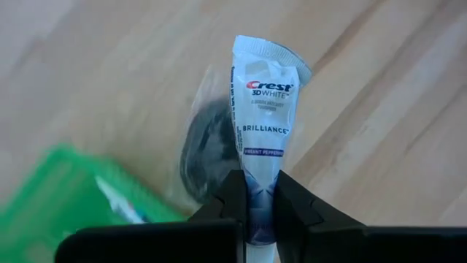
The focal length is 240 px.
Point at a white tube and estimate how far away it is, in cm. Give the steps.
Position in the image: (271, 72)
Opposite edges: (258, 244), (273, 42)
Apparent size = √((273 − 258)² + (244 − 42)²) = 203 px
True size ≈ 7.7 cm
Depth = focal length × true size ÷ apparent size = 240 × 7.7 ÷ 203 = 9.1 cm
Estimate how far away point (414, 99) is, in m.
0.218
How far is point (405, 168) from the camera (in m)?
0.221
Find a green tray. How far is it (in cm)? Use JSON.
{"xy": [80, 193], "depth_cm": 20.1}
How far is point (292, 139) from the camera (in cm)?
21.4
